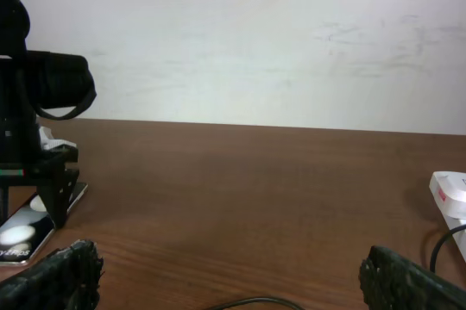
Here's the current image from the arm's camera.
Along the viewing direction, how far away is the phone? Tell me briefly.
Answer:
Roughly 345 millimetres from the viewpoint.
From the jaws, how far left or right is the phone? Tell me briefly.
Answer:
Approximately 275 millimetres to the left.
